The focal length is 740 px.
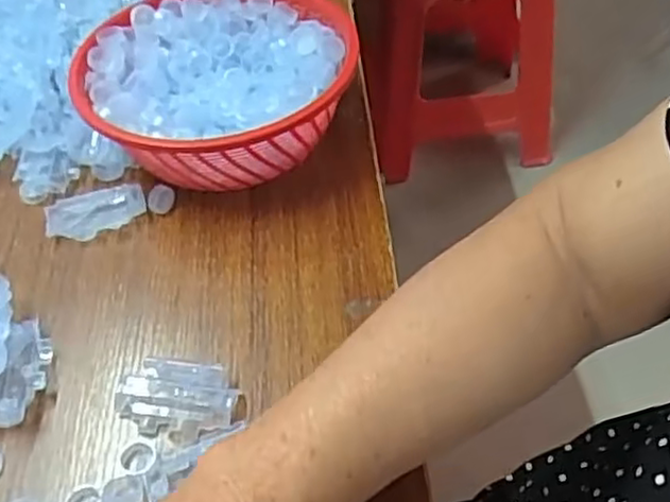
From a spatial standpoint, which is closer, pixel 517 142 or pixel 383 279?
pixel 383 279

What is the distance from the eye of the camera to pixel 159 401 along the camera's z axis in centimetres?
42.5

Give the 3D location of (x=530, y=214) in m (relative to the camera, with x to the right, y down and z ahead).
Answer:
(0.100, -0.019, 0.375)

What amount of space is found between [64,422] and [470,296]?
251 millimetres

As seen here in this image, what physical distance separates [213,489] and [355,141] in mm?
332

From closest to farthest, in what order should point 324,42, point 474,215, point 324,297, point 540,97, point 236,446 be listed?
point 236,446 < point 324,297 < point 324,42 < point 540,97 < point 474,215

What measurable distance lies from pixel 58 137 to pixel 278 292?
0.217 metres

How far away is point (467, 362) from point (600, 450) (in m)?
0.218

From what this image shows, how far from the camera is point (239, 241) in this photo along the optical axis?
51.5 centimetres

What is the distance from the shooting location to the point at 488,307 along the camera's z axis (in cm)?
34.9

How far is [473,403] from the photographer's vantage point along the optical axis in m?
0.348

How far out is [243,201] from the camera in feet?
1.787

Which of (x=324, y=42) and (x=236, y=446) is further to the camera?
(x=324, y=42)

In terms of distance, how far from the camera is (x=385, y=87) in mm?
1349

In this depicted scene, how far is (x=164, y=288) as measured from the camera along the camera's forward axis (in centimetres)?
49.2

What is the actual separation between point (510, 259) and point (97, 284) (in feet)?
0.930

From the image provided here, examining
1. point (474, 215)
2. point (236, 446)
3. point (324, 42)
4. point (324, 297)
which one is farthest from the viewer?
point (474, 215)

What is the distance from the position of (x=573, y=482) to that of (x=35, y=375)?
0.352 meters

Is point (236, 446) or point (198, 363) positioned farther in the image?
point (198, 363)

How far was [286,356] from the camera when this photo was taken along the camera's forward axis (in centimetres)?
45.4

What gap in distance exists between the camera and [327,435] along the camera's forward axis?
1.064ft

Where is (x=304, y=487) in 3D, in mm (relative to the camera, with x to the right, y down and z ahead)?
(-13, 101, 317)

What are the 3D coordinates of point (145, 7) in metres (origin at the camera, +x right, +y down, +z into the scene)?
(-0.147, -0.189, 0.573)
